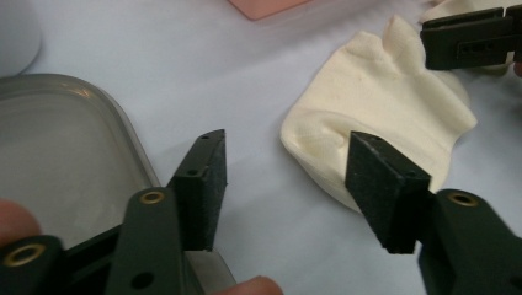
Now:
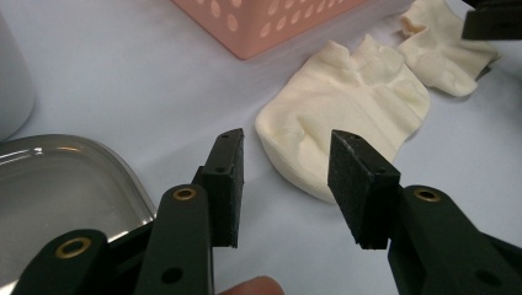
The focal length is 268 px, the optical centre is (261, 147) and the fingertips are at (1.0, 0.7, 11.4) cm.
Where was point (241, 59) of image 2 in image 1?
[252, 20]
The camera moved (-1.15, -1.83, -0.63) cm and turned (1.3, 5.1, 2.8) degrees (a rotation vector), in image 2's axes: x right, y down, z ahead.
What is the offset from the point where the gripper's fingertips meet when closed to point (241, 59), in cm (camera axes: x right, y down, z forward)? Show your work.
Match in image 1: (252, 20)
Lens distortion: small
Corrected for the turn = (252, 20) rotated by (-1.3, -5.1, -2.8) degrees = (222, 28)
Shift in y = 28 − 59 = -31 px
Pixels from centre = 28 − 147 = -119 px
Depth = (focal length × move down − pixels from centre × move ahead) / shift = (268 × (-1.83) − (-119) × (-0.63)) / (-31) = (-490.44 − 74.97) / (-31) = -565.41 / (-31) = 18.2 cm
Right of the camera = (x − centre x) × depth / focal length = (241 − 261) × 18.2 / 268 = -1.4 cm
Down from the camera = (y − centre y) × depth / focal length = (59 − 147) × 18.2 / 268 = -6.0 cm
Offset = (right, down, depth) − fingertips = (-1.4, -6.0, 18.2) − (1.0, 0.7, 11.4) = (-2.4, -6.7, 6.8) cm
Between the fingers? no
